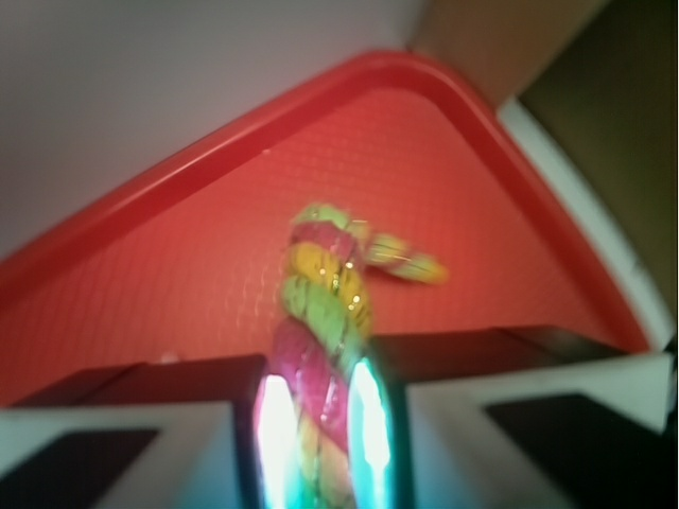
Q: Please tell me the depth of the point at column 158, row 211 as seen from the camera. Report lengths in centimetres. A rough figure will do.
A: approx. 18 cm
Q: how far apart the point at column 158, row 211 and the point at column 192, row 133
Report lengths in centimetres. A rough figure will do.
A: approx. 5 cm
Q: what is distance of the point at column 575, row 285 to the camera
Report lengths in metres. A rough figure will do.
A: approx. 0.21 m
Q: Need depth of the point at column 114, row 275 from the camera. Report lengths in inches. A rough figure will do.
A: approx. 7 in
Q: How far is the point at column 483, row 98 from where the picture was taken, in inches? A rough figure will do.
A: approx. 8 in
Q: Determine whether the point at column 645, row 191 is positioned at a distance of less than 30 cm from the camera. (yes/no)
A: yes
